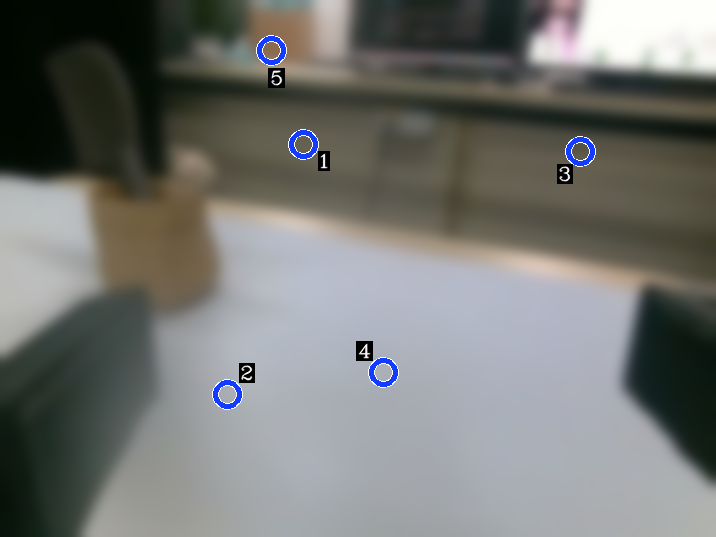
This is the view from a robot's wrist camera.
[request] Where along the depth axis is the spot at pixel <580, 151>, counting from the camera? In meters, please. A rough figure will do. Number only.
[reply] 1.4
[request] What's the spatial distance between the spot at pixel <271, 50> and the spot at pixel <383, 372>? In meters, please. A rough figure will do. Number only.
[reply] 2.2
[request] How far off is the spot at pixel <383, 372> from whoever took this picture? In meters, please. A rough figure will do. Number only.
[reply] 0.3
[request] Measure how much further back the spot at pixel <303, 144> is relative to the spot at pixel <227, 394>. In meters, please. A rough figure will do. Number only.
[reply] 1.4
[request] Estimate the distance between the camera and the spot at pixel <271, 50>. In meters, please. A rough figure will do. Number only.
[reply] 2.2
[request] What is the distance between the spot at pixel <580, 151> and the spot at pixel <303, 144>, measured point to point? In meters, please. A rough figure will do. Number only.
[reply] 0.9
